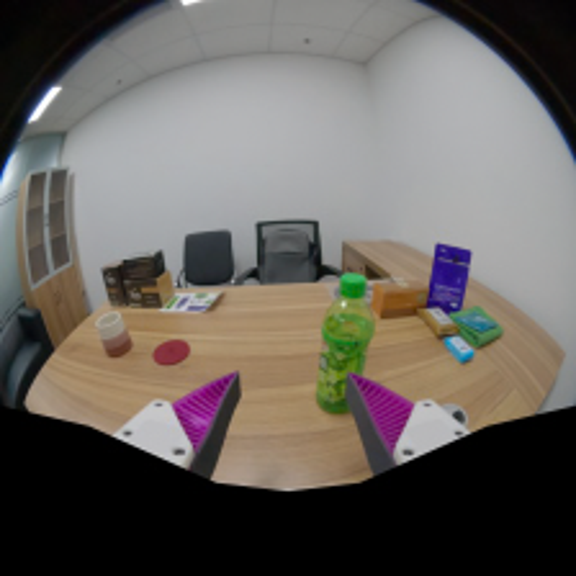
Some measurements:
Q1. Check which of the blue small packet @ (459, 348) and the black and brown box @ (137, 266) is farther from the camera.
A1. the black and brown box

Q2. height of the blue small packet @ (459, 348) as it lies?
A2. It stands 2.6 centimetres high.

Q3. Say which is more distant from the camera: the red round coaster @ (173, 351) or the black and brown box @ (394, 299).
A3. The black and brown box.

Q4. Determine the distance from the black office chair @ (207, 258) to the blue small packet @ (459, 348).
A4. Approximately 150.1 centimetres.

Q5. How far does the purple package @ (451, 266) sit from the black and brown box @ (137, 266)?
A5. About 90.7 centimetres apart.

